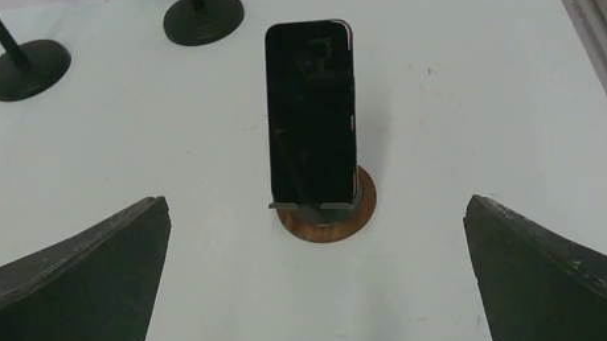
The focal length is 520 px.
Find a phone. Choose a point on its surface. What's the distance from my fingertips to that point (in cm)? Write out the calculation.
Where the fingertips would meet: pixel (315, 207), depth ~ 14.9 cm
Phone: pixel (310, 113), depth ~ 41.0 cm
Ahead = object depth - fingertip depth = 41.0 - 14.9 = 26.1 cm
Right of the fingertips ~ -0.6 cm
Down from the fingertips ~ -4.5 cm
Total distance = sqrt(ahead**2 + right**2 + down**2) = sqrt(26.1**2 + (-0.6)**2 + (-4.5)**2) = 26.5 cm
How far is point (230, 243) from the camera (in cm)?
46.7
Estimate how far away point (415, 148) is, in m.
0.507
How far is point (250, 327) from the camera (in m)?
0.414
